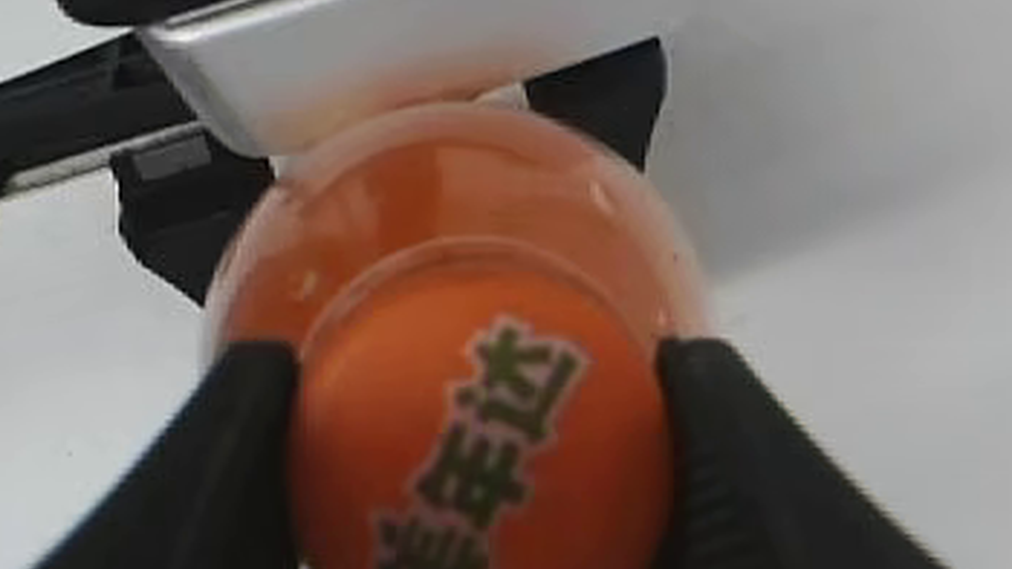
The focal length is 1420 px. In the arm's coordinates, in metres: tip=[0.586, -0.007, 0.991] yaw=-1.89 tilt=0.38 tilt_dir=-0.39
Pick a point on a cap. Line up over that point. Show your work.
Cap: at (484, 492)
Spot straight below the gripper: (482, 448)
Error right in the picture ≈ -0.001 m
Error up in the picture ≈ 0.002 m
Picture right, in the arm's axes = (cos(yaw), sin(yaw)) = (cos(-1.89), sin(-1.89)) = (-0.314, -0.949)
Picture up, in the arm's axes = (-sin(yaw), cos(yaw)) = (0.949, -0.314)
Move = error right × picture right + error up × picture up = -0.001 × (-0.314, -0.949) + 0.002 × (0.949, -0.314) = (0.002, 0.000) m
New position = tip + move = (0.586, -0.007) + (0.002, 0.000) = (0.588, -0.007) m
Distance to move = √(0.002² + 0.000²) = 0.002 m
Lined up already (within 0.02 m)? 0.002 < 0.02, so yes
